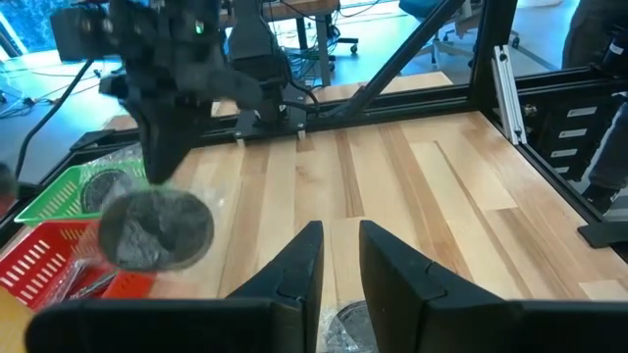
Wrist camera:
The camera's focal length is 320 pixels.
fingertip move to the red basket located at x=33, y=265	Left by 327 millimeters, down by 154 millimeters and forward by 200 millimeters
